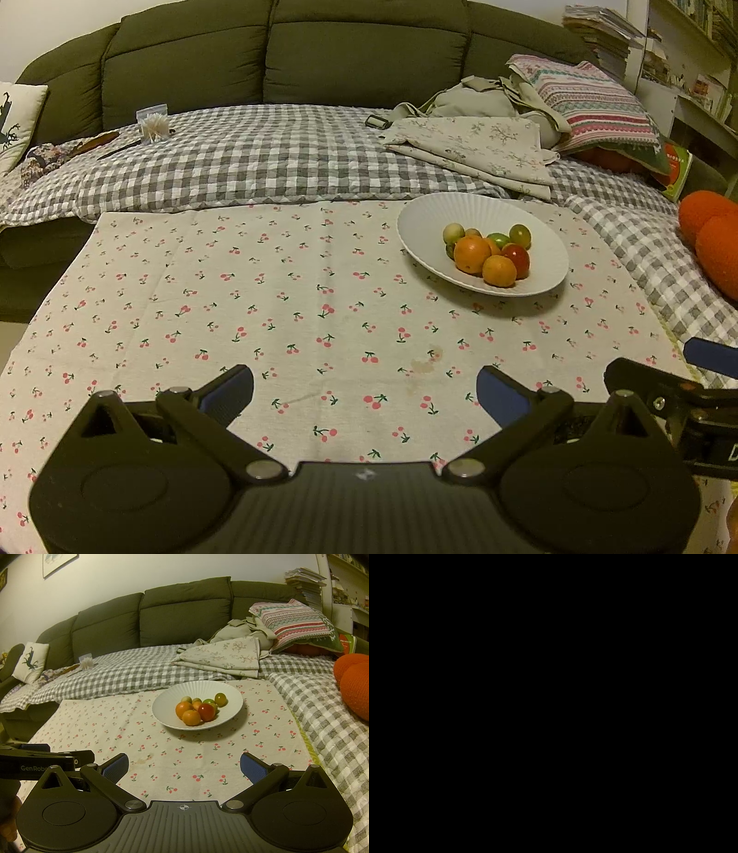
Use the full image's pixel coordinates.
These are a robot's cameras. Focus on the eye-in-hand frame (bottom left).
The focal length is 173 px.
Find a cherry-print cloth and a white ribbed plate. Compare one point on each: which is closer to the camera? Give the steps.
Cherry-print cloth: at (161, 738), depth: about 36.4 cm
White ribbed plate: at (233, 694), depth: about 40.8 cm
Depths: 36.4 < 40.8
Answer: cherry-print cloth
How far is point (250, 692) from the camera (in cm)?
44.4
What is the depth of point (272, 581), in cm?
88.5
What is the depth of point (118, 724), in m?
0.426
